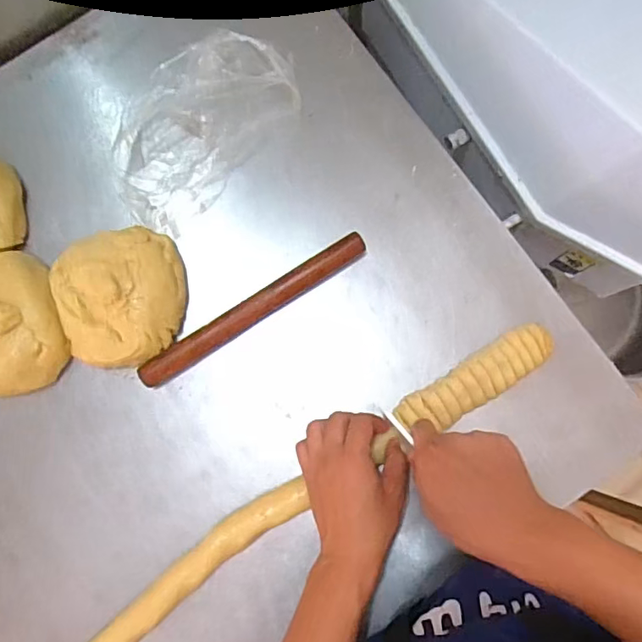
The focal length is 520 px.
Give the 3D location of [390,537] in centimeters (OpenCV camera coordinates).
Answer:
(6.0, 18.8, 45.5)

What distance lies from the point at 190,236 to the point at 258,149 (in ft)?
0.417

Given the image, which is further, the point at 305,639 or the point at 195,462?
the point at 195,462

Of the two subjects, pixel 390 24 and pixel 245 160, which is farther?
pixel 390 24

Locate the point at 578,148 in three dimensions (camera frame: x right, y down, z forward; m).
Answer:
(0.299, -0.200, 0.607)

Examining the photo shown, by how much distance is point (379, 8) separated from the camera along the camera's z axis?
0.774 meters

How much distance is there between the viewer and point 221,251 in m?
0.606

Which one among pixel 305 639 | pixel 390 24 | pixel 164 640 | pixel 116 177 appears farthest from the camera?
pixel 390 24

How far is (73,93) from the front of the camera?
2.031 feet

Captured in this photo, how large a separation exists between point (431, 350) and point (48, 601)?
0.480m

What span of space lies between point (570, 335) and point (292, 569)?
0.383m

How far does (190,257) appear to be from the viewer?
0.598m

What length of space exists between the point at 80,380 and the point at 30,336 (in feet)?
0.228

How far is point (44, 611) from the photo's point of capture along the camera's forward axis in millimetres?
539

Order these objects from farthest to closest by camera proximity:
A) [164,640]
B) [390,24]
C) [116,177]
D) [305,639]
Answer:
[390,24], [116,177], [164,640], [305,639]

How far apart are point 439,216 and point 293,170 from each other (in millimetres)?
176

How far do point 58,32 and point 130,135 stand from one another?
0.167 m

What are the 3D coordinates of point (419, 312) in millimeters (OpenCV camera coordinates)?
(109, -10, 579)

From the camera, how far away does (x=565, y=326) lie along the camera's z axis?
563 mm

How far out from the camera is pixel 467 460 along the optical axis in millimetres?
415

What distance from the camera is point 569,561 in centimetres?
36.1

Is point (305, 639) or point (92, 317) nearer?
point (305, 639)

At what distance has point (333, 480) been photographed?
477 mm
